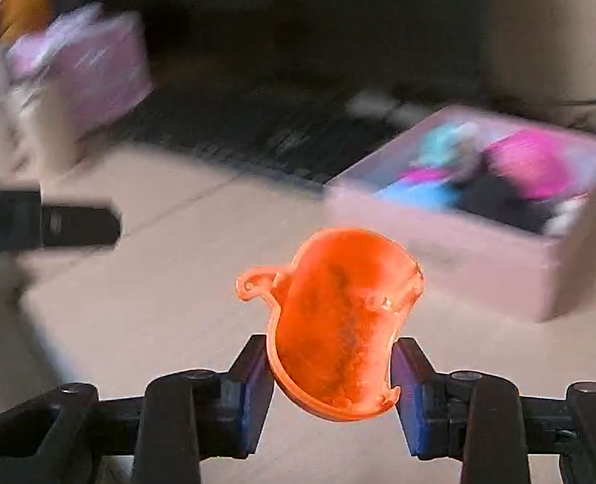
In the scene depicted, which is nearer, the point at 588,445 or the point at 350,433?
the point at 588,445

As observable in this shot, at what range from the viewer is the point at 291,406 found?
389 millimetres

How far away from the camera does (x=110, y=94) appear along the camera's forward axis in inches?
34.06

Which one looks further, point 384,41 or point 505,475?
point 384,41

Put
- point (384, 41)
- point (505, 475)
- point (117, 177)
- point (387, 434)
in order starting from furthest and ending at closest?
point (117, 177) → point (384, 41) → point (387, 434) → point (505, 475)

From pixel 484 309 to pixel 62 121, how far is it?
63.8cm

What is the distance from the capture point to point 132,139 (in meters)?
0.789

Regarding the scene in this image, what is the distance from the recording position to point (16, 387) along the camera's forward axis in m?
0.539

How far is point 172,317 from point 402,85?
34.4cm

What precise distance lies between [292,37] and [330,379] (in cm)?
62.0

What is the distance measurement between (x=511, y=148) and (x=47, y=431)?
1.708ft

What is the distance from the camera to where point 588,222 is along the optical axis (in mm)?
494

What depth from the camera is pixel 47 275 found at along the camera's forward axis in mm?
572

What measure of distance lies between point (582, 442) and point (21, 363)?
1.911 feet

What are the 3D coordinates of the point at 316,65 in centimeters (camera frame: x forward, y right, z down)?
(67.3, 2.1, -21.8)

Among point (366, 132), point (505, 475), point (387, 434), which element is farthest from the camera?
point (366, 132)

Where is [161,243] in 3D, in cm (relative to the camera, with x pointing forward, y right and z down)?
(59.6, -14.7, 0.2)

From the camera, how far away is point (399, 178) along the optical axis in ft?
1.917

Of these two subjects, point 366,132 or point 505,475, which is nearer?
point 505,475

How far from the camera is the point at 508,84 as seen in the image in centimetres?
62.7

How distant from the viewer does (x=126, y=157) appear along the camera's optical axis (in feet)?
2.641

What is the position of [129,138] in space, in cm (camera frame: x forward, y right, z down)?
(79.7, -25.0, -15.0)

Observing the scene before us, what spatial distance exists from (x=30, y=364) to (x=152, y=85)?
558 millimetres
